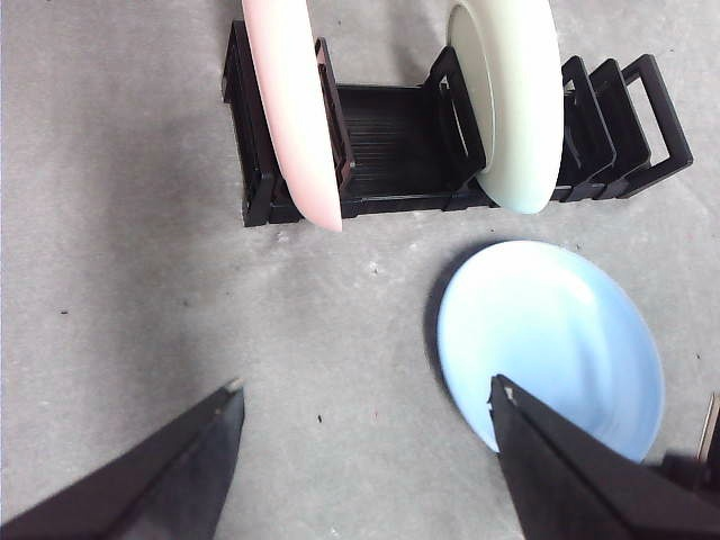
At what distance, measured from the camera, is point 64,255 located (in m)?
0.335

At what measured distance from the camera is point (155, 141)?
379 millimetres

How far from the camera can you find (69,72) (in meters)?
0.372

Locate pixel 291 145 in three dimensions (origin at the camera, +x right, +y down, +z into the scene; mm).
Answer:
(-39, -64, 259)

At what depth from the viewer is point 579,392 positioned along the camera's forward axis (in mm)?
446

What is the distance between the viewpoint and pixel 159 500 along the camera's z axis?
8.3 centimetres

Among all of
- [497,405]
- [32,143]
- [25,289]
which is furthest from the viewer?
[32,143]

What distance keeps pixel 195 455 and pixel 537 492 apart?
0.208 feet

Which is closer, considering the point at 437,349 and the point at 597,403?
the point at 437,349

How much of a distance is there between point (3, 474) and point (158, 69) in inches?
11.65

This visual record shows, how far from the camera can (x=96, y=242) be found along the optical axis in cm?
34.4

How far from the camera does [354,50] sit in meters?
0.471

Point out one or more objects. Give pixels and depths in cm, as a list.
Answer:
- blue plate [548, 341]: 45.2 cm
- pale green plate [519, 96]: 30.4 cm
- grey counter [124, 282]: 34.3 cm
- pink plate [294, 100]: 24.4 cm
- black rack [389, 146]: 44.5 cm

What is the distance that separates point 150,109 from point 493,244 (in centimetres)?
30.3

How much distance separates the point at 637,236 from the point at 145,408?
480 millimetres

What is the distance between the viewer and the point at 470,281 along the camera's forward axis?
0.439 m

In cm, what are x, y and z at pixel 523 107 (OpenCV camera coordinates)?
(9.3, -9.8, 30.6)

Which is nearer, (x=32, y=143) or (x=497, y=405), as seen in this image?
(x=497, y=405)
